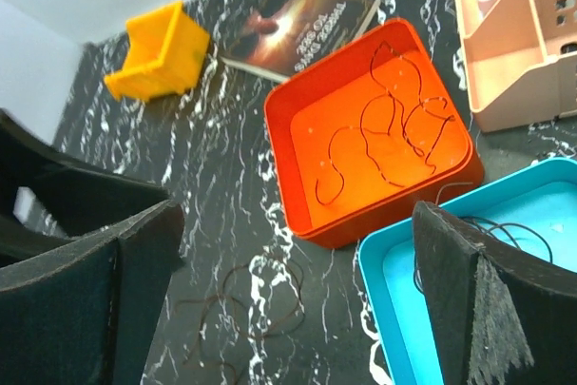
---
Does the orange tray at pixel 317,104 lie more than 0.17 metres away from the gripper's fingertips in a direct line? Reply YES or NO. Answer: YES
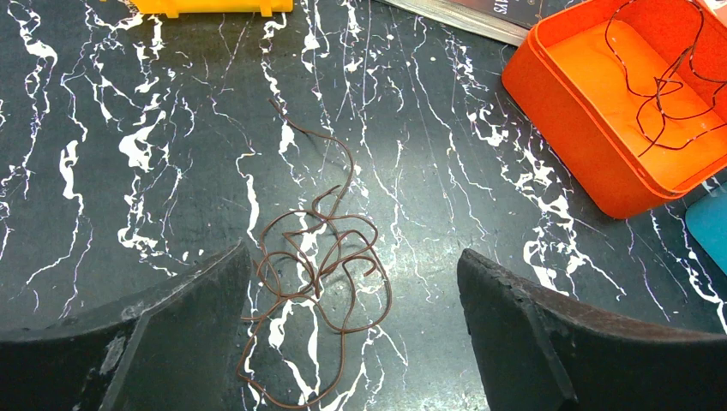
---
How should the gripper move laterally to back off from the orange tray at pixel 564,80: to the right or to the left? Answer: left
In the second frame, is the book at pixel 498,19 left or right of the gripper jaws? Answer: right
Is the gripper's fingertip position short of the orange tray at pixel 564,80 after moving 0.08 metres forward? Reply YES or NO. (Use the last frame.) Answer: YES
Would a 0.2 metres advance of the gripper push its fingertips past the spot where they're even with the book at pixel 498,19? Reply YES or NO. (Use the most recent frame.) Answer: NO
